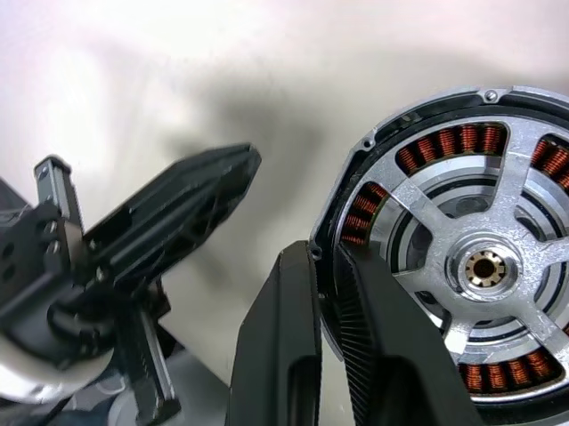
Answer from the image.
**Question:** Which is farther away in this picture, pixel [73, 281] or pixel [515, 178]?
**Answer:** Pixel [73, 281]

**Question:** Which is farther away in this picture, pixel [42, 284] or pixel [229, 122]?
**Answer:** Pixel [229, 122]

**Question:** Which is farther away in this picture, pixel [328, 61] or the motor housing at [463, 140]?
**Answer:** Pixel [328, 61]

**Question:** what depth is the silver spoked rotor at [484, 267] at
In centimeters, please. Roughly is fine. Don't use digits.
**Answer:** Nine centimetres

**Question:** Let me know the depth of pixel [529, 309]. In centimeters, please. Roughly is fine. Don't use digits.
**Answer:** Nine centimetres

**Question:** How far does pixel [515, 178] sit from the silver spoked rotor at [484, 267]? In centimeters, please. Roughly is fine. Don't use digits.
**Answer:** Two centimetres

**Question:** Say the depth of pixel [447, 233]. In centimeters, please. Roughly is fine. Don't use digits.
**Answer:** Nine centimetres

**Question:** How far apart, point to point, are pixel [529, 309] and the motor housing at [463, 140]? In centimeters, please. Roughly is fine. Don't use digits.
**Answer:** Five centimetres

